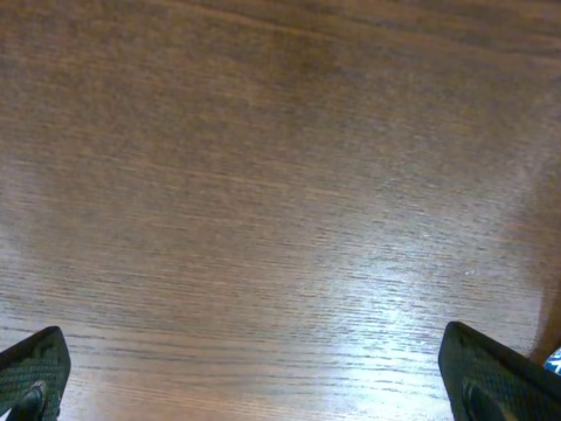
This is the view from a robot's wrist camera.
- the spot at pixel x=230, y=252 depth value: 6 inches
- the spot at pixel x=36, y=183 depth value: 6 inches
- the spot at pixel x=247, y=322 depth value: 7 inches
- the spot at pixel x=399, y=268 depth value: 7 inches
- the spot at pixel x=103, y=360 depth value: 7 inches
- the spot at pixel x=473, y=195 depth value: 6 inches
